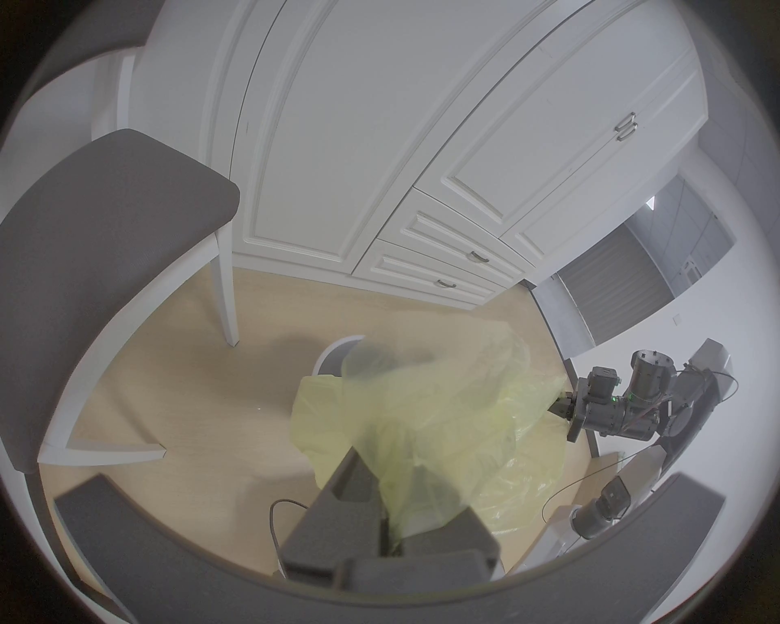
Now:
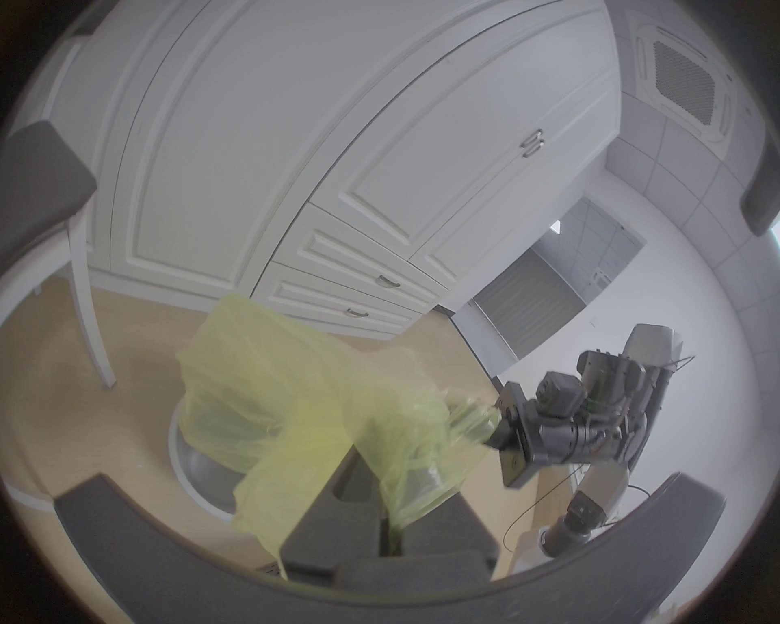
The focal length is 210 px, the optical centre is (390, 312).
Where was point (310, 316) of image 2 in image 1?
[403, 285]
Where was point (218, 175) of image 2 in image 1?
[331, 167]
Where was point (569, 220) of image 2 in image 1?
[664, 197]
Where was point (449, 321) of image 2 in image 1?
[529, 294]
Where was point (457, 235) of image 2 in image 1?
[549, 215]
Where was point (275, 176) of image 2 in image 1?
[384, 166]
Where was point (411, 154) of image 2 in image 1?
[509, 140]
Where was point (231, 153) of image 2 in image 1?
[343, 147]
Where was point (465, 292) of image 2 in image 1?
[550, 267]
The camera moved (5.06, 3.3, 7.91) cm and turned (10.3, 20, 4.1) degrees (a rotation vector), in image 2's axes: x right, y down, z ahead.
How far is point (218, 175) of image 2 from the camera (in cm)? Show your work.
In image 1: (331, 167)
Lens distortion: too large to triangulate
Estimated depth: about 28.4 cm
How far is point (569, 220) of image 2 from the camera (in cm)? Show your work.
In image 1: (664, 197)
Lens distortion: too large to triangulate
Estimated depth: about 317.5 cm
